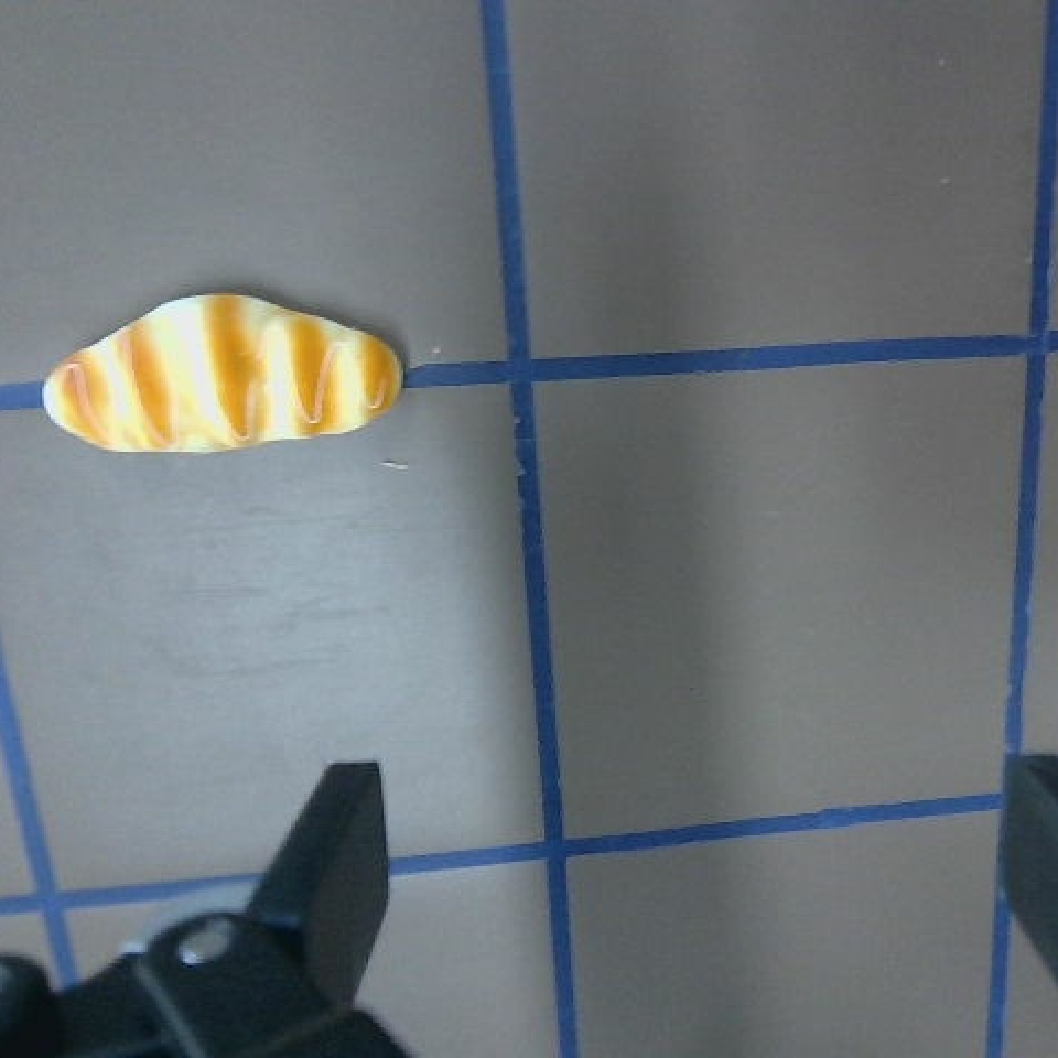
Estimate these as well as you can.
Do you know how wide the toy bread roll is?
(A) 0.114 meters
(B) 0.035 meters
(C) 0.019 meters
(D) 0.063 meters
(D) 0.063 meters
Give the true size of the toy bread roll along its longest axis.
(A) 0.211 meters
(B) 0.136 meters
(B) 0.136 meters
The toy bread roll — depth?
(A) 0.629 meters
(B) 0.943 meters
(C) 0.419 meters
(C) 0.419 meters
